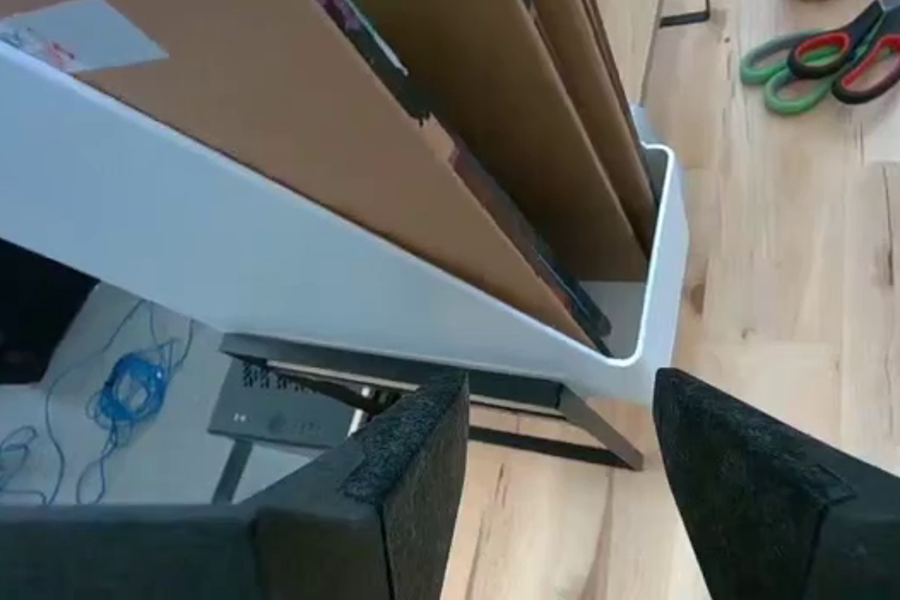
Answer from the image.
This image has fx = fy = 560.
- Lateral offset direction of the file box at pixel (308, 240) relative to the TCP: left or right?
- Left.
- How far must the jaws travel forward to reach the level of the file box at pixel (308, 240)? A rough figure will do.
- 5 centimetres.
